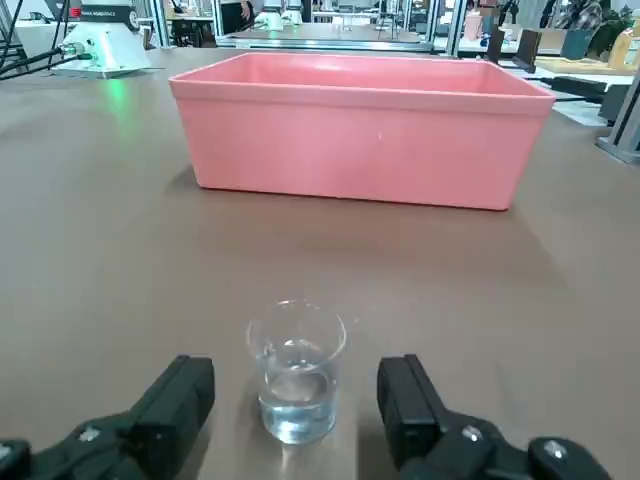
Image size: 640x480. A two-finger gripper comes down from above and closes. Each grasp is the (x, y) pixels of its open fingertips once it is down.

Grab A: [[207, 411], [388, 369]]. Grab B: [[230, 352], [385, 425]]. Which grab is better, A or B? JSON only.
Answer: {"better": "A", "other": "slips"}

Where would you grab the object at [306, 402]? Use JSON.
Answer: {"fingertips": [[233, 390], [361, 364]]}

